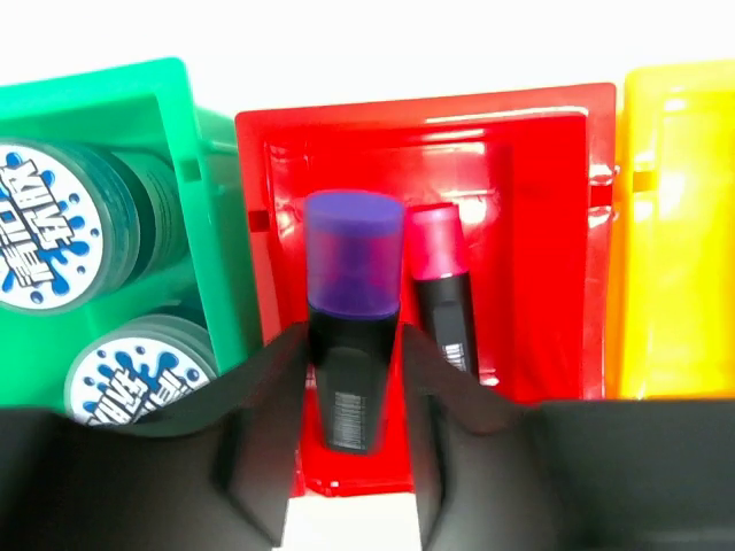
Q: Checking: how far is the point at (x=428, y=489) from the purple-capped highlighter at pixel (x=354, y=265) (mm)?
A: 57
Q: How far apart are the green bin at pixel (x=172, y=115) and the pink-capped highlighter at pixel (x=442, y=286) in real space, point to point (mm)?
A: 131
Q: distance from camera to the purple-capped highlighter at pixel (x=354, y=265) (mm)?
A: 119
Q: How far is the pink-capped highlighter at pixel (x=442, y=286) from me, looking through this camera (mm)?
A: 210
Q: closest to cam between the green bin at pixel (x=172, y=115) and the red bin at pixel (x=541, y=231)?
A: green bin
